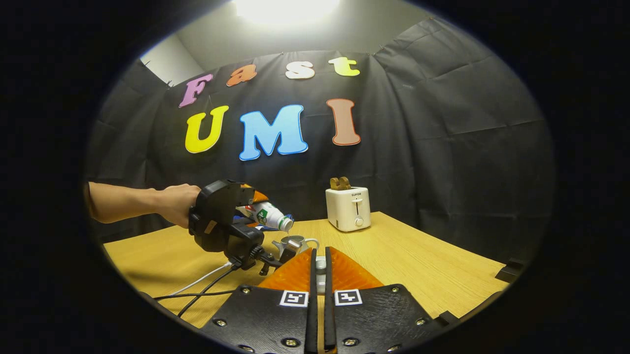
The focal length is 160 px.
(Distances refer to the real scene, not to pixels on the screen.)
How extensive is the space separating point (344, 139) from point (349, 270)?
2.448 ft

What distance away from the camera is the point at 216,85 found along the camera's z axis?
79.4 cm

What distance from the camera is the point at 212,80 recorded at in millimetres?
803

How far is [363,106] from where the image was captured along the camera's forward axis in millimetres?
789

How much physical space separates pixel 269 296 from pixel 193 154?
981 mm

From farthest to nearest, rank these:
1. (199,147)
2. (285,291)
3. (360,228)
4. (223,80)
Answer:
(223,80)
(199,147)
(360,228)
(285,291)

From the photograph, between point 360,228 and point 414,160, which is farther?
point 414,160

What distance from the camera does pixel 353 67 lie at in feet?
2.710

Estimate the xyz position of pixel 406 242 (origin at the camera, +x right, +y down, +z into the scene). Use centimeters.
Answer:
(23.7, 19.0, 32.3)

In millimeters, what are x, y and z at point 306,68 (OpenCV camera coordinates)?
(-57, -835, 826)

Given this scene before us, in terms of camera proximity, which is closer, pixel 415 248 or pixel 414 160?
pixel 415 248

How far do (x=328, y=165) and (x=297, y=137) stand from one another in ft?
0.719

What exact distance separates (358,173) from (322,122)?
34.7 cm

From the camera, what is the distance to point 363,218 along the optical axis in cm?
49.5

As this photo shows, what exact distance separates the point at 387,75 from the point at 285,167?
0.906 meters

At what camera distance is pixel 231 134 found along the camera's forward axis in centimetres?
74.3

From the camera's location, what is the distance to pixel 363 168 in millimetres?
764

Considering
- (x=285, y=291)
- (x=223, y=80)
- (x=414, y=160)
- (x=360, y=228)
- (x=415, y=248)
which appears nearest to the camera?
(x=285, y=291)

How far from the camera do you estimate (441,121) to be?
471 millimetres

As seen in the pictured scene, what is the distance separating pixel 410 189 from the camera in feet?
2.044

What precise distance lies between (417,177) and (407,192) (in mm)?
91

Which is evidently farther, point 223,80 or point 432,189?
point 223,80

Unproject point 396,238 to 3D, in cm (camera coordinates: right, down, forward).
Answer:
(23.0, 19.4, 37.0)
